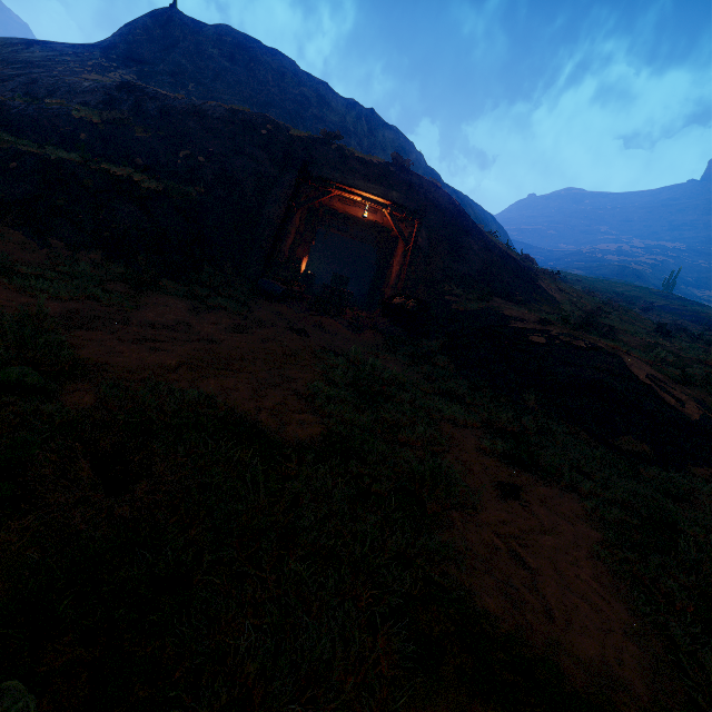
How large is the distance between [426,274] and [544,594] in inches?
579

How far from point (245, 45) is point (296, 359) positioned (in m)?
45.0

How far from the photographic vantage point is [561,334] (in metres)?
10.0

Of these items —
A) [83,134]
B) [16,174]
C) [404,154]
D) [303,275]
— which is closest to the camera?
[16,174]

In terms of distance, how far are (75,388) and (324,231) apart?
2567cm

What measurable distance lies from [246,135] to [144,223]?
1021 centimetres

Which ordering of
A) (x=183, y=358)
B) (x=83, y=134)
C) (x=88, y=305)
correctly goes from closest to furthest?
(x=183, y=358) → (x=88, y=305) → (x=83, y=134)

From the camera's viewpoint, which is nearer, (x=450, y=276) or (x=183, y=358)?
(x=183, y=358)

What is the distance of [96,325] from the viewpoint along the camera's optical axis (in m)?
5.12

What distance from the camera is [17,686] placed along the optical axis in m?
1.02

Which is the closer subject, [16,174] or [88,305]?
[88,305]

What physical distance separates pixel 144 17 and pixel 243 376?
48.7 meters

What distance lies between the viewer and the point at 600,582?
279cm

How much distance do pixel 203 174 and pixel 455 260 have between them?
11513mm

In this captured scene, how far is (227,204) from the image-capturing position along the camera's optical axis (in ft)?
48.0

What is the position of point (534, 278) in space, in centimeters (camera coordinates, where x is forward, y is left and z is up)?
(1767, -886, 384)

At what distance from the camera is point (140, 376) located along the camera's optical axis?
157 inches

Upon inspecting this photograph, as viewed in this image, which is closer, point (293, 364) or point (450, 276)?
point (293, 364)

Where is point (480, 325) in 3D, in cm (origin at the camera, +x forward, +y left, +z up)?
(1141, -398, 98)

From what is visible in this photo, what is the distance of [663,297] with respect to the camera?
4697cm

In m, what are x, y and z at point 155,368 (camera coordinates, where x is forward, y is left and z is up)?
(4.36, 2.46, -0.16)

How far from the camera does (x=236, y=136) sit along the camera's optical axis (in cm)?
1723

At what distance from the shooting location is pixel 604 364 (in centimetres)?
873
